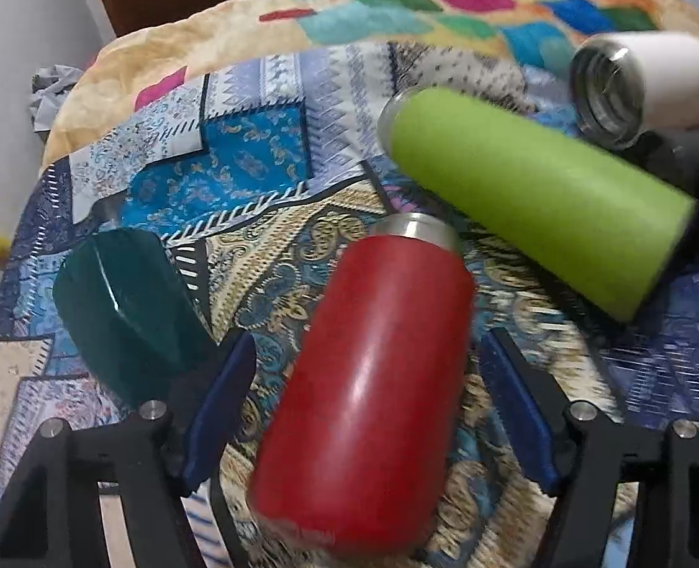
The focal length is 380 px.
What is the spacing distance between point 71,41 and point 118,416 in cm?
234.3

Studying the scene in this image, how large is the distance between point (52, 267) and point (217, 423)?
494 mm

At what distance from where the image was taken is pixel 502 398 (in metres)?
0.095

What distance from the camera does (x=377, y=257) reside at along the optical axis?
13.3 cm

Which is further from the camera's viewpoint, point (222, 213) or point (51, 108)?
point (51, 108)

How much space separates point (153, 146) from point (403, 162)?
327 mm

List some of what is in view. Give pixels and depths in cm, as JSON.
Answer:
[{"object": "red cylindrical steel cup", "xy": [367, 387], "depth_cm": 10.7}, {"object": "patterned blue cloth", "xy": [256, 158], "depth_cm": 38.6}]

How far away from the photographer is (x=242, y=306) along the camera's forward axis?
20.1 cm

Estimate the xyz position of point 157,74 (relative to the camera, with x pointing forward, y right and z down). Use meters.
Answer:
(0.484, -0.313, -0.320)

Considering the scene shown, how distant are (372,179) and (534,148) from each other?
0.383 feet

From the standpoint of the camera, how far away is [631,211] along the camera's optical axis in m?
0.117

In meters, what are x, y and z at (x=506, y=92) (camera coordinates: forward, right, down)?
(0.425, 0.206, -0.246)

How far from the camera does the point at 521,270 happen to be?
0.586 feet

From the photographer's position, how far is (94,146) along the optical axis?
0.443 m

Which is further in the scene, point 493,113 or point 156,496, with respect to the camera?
point 493,113

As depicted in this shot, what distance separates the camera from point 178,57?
513 mm

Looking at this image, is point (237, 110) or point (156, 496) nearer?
point (156, 496)

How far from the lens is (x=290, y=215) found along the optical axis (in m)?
0.239
